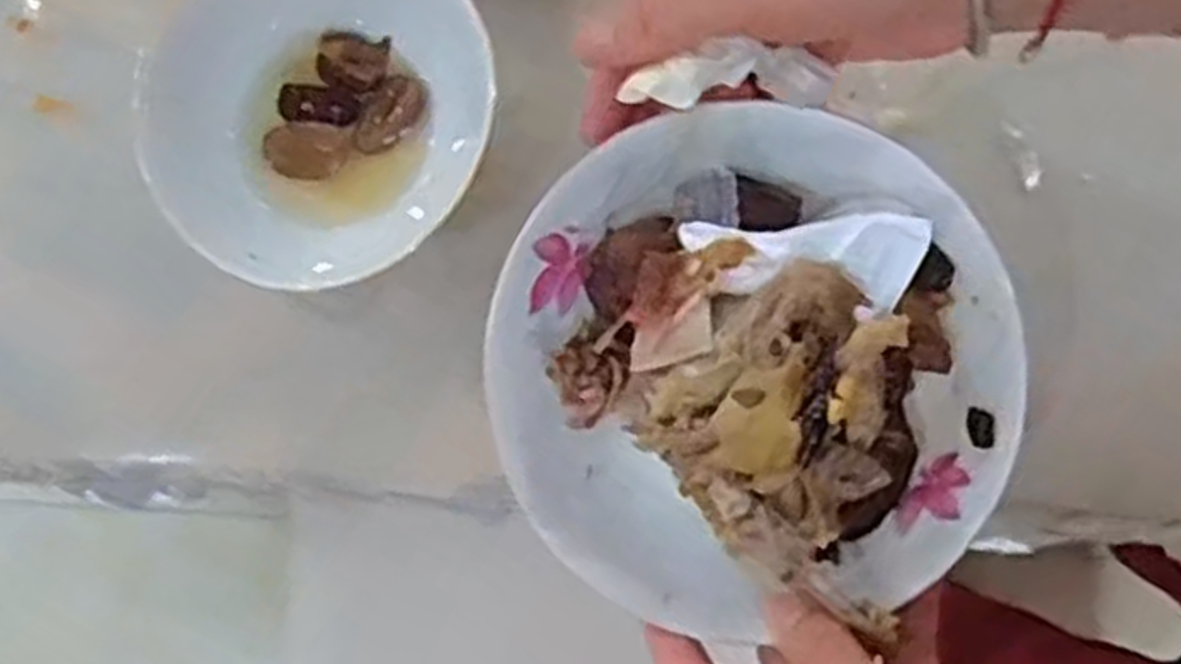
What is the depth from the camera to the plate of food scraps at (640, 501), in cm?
37.8
